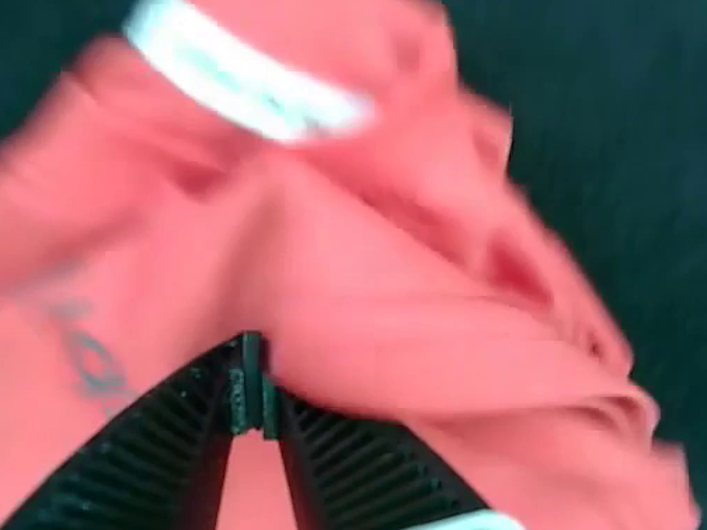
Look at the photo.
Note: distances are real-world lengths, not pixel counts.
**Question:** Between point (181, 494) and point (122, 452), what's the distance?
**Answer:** 1.1 centimetres.

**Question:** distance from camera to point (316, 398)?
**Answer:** 11.6 centimetres.

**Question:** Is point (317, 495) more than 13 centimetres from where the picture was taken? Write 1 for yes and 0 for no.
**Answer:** 0

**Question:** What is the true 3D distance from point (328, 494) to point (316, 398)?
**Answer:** 2.9 centimetres.

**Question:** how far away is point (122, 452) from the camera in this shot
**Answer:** 9.0 centimetres.

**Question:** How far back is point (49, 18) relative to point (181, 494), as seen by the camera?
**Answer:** 3.7 centimetres.

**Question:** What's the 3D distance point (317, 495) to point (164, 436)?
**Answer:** 2.6 centimetres.

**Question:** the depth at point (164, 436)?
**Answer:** 9.6 centimetres.

